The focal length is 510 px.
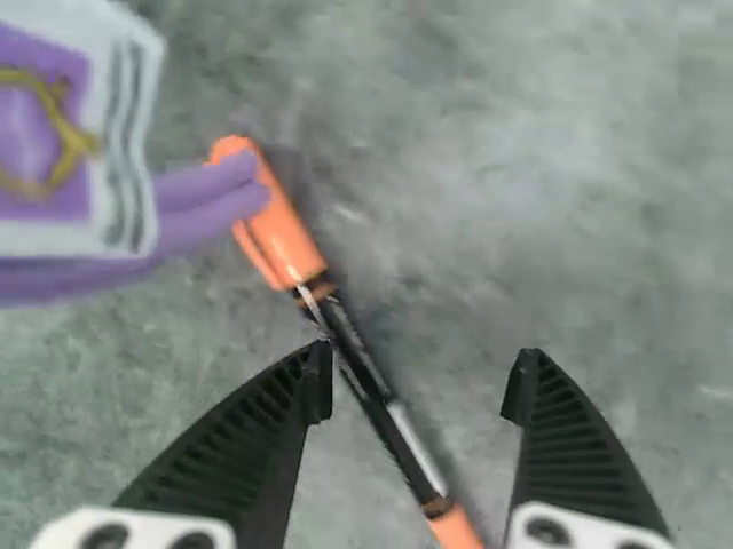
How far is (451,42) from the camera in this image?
0.13 metres

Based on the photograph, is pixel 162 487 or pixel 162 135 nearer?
pixel 162 487

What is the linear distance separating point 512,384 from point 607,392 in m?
0.04

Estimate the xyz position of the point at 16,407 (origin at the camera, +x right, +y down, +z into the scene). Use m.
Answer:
(-0.105, 0.039, 0.150)

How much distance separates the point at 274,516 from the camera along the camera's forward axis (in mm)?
91

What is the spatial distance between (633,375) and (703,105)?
71 millimetres

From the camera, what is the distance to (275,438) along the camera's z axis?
95mm

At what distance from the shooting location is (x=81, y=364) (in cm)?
14.7

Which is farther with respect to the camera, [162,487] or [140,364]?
[140,364]

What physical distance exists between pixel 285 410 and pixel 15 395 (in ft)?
0.32

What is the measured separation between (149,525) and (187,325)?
80 millimetres

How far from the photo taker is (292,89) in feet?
0.44

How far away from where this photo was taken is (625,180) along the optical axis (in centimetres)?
13.2

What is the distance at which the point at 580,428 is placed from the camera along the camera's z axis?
9.9 centimetres

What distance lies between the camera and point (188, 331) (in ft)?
0.47

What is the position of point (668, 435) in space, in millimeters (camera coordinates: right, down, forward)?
(77, 43, 138)

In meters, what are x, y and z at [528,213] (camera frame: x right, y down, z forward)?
(0.039, -0.016, 0.134)

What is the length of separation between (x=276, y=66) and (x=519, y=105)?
63 millimetres

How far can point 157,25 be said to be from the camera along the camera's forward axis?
0.14 meters

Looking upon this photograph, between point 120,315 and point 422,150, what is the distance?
94mm
